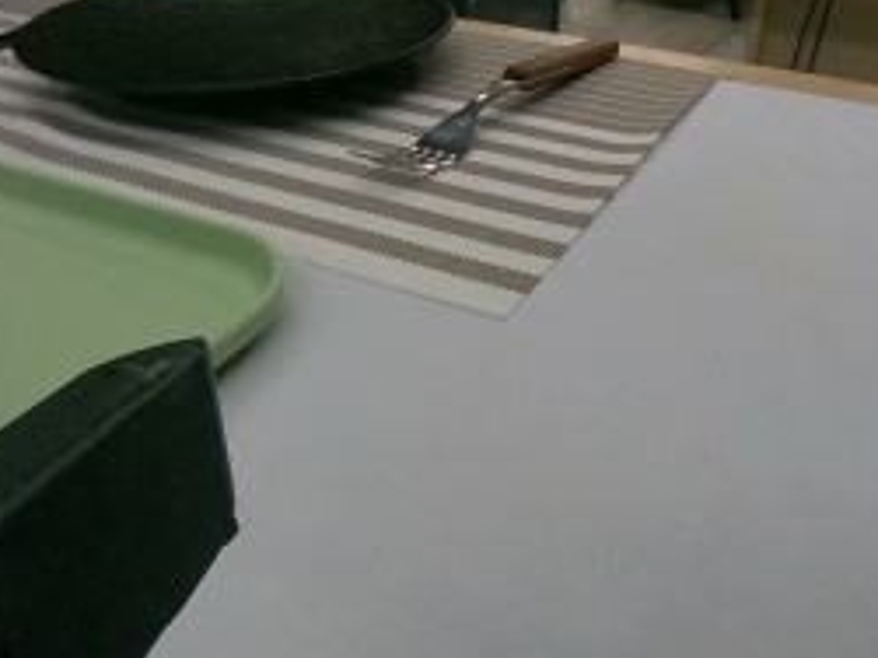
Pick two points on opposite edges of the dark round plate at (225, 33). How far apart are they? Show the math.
Physical size ≈ 20.4 cm
Edge pixels: (15, 33), (445, 33)
Size in the image = 445 − 15 = 430 px
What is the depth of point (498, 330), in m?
0.222
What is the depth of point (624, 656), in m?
0.145
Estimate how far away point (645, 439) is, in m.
0.190
